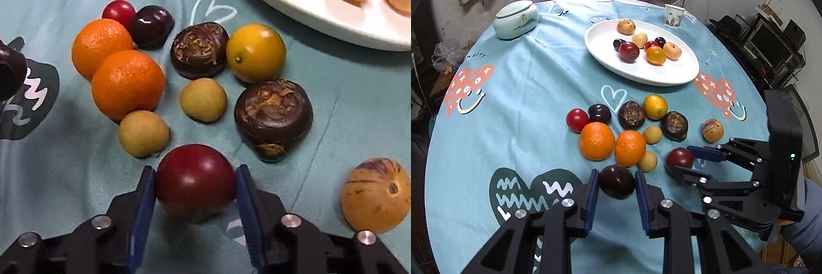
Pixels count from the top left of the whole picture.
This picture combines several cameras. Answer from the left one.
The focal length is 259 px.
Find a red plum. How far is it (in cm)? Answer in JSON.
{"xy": [196, 182], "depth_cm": 11.1}
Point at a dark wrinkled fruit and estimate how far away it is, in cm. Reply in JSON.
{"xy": [273, 119], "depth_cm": 13.1}
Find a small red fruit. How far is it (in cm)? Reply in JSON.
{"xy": [118, 12], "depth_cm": 18.9}
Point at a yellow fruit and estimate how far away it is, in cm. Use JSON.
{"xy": [256, 52], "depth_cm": 14.3}
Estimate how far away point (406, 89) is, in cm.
14.7
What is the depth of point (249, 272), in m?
0.113
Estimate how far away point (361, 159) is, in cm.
13.2
